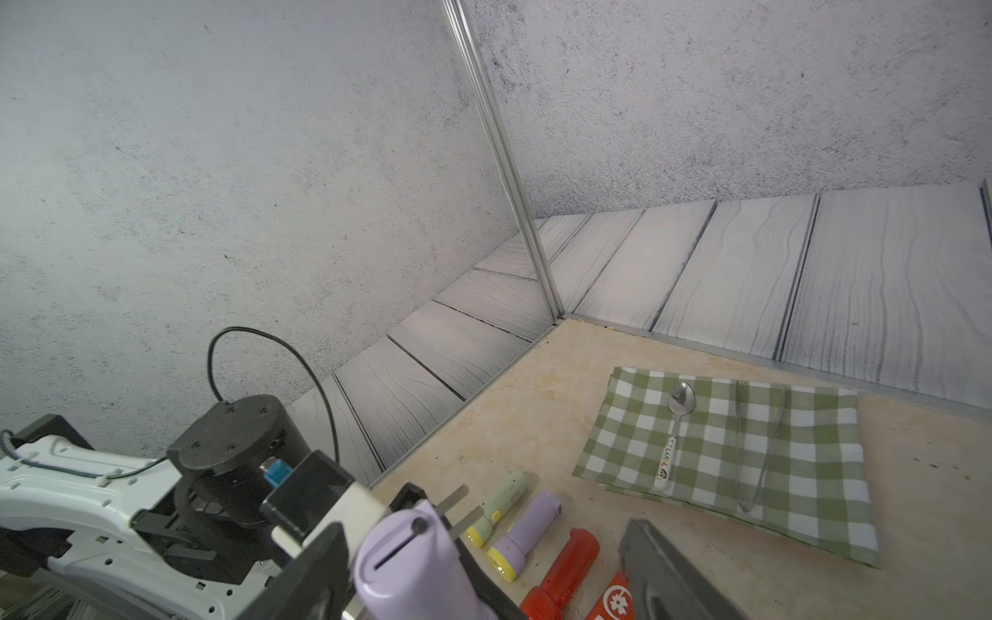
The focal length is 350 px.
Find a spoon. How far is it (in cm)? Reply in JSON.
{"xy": [683, 397], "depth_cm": 53.9}
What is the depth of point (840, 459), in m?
0.398
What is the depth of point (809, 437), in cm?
43.3
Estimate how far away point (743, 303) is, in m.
0.556
